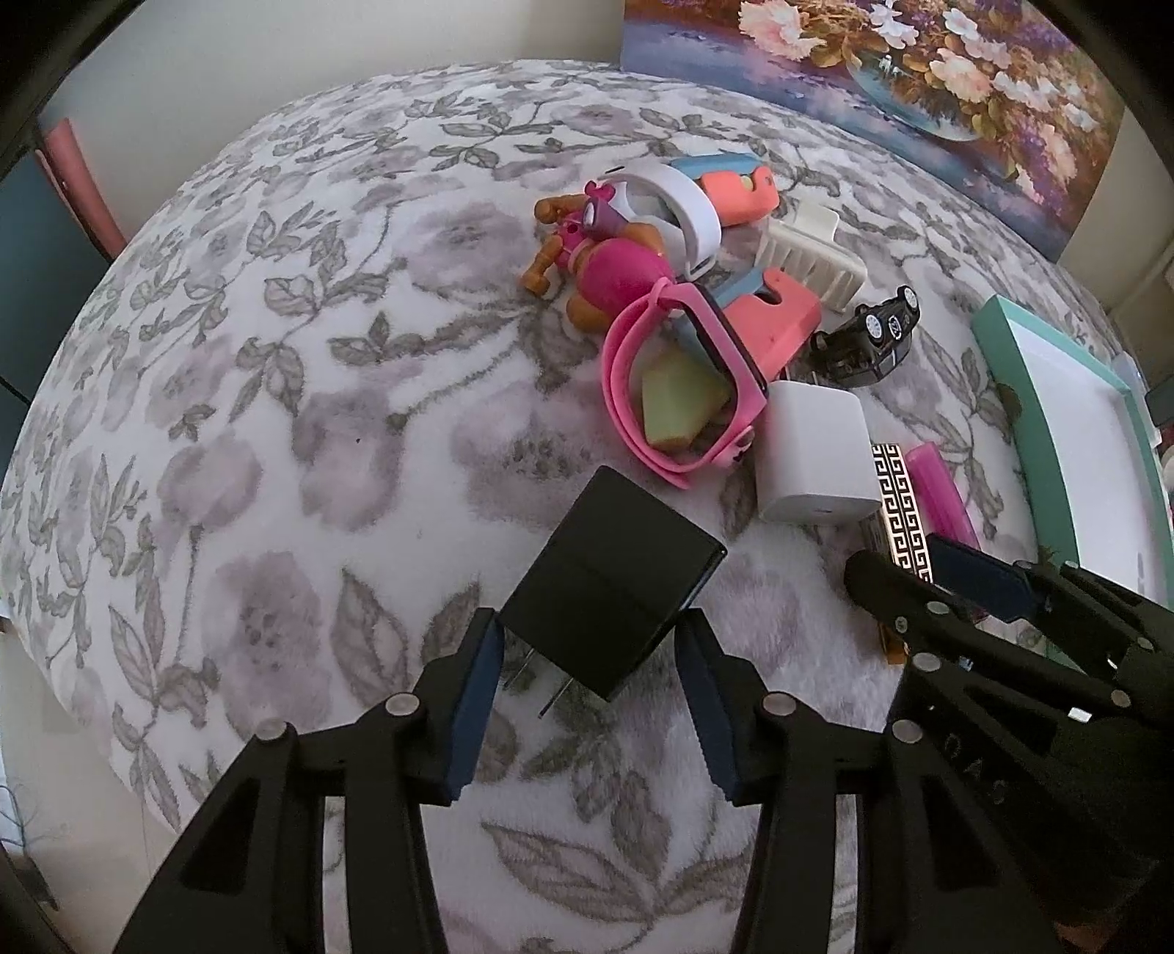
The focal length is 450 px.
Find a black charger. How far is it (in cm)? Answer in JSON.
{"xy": [613, 580], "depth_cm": 11.0}
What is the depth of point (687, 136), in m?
0.237
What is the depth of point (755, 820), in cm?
11.2
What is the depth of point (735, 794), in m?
0.062
